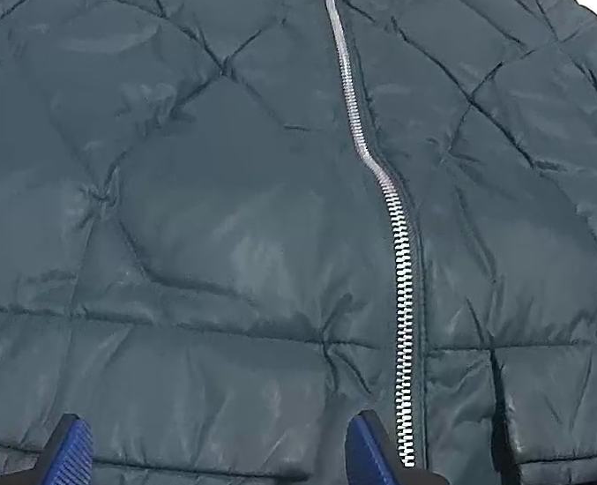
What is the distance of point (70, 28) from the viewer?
252 millimetres

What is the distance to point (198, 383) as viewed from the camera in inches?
6.40

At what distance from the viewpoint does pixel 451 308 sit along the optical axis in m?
0.20

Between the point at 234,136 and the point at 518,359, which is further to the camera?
the point at 234,136

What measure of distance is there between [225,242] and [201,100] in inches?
3.37

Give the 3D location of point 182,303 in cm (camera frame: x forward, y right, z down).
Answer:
(17.5, -3.8, 2.0)

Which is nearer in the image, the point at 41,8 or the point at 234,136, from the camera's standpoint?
the point at 234,136

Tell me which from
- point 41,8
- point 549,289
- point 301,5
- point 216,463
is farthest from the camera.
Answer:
point 301,5

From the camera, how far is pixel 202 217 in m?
0.19

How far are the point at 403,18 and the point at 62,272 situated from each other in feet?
0.84

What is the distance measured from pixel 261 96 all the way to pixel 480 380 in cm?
15.8

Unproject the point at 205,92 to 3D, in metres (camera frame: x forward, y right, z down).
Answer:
(0.247, -0.041, -0.071)

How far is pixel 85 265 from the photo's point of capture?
6.91 inches

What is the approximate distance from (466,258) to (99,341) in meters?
0.14

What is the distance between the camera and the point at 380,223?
20.4 cm

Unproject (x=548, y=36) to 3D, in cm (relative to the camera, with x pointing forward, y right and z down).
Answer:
(34.7, 18.3, -14.9)

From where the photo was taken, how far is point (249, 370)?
16.8 cm

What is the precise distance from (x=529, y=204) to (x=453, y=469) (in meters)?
0.12

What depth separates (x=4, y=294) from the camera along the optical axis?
0.17 m

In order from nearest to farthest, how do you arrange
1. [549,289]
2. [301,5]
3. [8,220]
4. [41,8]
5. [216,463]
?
[216,463] → [8,220] → [549,289] → [41,8] → [301,5]

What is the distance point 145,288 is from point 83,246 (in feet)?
0.09

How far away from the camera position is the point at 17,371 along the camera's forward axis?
15.2cm

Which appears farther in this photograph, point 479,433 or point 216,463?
point 479,433
